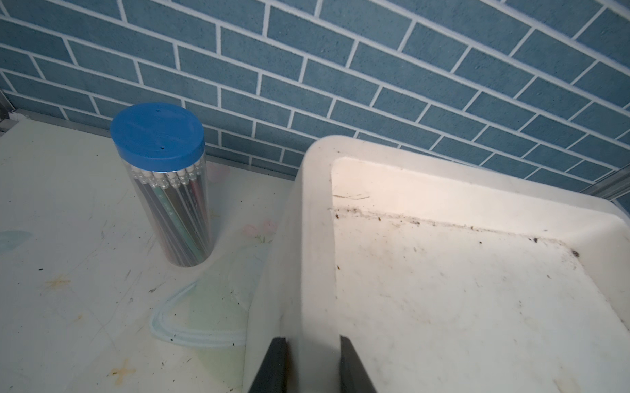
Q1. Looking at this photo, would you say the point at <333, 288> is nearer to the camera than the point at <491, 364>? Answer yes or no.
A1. Yes

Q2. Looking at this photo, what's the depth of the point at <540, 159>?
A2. The depth is 46.8 cm.

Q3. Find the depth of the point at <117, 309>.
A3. Maybe 27.0 cm.

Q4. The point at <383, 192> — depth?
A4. Estimated at 14.2 cm.

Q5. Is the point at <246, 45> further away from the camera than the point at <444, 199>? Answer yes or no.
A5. Yes

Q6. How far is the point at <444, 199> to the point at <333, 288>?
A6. Best guess: 10.6 cm.

